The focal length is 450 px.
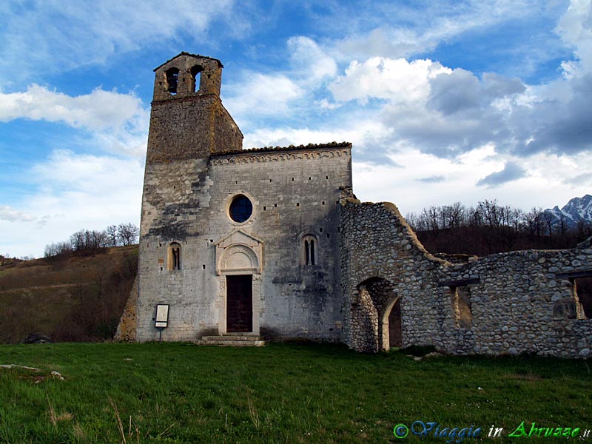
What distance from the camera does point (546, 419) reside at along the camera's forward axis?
21.7 feet

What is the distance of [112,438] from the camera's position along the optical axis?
219 inches

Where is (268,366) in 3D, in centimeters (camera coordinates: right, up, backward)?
(-71, -378, -1164)

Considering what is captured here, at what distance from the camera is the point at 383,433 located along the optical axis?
20.8 ft

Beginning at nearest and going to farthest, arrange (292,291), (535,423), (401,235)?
(535,423)
(401,235)
(292,291)

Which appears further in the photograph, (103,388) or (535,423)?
(103,388)

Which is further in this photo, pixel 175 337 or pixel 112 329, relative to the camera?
pixel 112 329

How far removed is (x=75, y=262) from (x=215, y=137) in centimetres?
4898

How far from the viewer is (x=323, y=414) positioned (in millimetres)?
7133

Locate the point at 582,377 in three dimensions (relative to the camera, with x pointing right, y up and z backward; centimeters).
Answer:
(565, -306, -880)

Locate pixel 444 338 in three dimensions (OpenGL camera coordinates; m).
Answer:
(4.22, -3.31, -12.66)

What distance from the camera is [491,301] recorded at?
38.8 feet

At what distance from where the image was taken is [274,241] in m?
18.4

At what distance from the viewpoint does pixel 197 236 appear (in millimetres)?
19094

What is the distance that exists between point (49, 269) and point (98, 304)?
22170mm

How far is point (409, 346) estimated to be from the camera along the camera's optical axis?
43.8 ft

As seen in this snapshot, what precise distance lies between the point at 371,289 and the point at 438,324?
5105 millimetres

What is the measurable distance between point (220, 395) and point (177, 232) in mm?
12061

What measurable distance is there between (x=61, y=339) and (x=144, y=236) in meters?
19.2

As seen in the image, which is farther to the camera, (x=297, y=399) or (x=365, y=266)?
(x=365, y=266)

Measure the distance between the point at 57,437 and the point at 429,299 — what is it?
34.0 feet

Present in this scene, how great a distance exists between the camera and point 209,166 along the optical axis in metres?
19.6

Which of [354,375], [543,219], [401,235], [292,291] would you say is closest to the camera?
[354,375]
